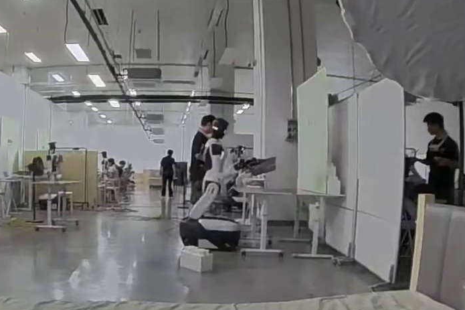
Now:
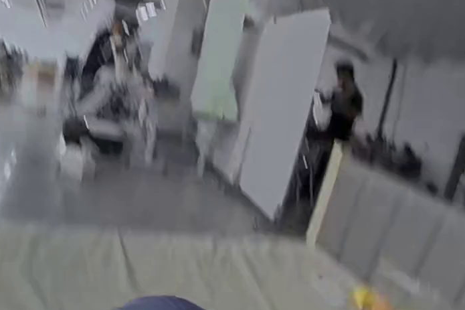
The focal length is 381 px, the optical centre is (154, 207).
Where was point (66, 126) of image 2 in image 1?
[182, 229]
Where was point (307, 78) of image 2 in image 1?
[395, 138]
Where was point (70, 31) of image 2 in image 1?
[172, 140]
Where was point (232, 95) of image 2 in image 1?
[333, 172]
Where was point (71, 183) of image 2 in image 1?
[191, 278]
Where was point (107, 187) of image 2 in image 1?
[226, 278]
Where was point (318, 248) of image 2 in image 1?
[419, 291]
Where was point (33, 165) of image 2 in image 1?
[155, 266]
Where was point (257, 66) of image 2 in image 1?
[350, 139]
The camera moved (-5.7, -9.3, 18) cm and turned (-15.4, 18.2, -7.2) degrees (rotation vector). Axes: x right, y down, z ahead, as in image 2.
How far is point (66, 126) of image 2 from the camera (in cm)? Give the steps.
Match in image 1: (182, 229)
Lens distortion: small
Without the rotation = (182, 229) rotated by (15.4, -18.2, 7.2) degrees = (61, 119)
Shift in y = 119 - 126 = -7 px, too small to triangulate
Depth by eye ~ 404.7 cm
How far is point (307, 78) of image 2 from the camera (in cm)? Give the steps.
Match in image 1: (395, 138)
Lens distortion: too large to triangulate
Depth by eye ~ 279.7 cm
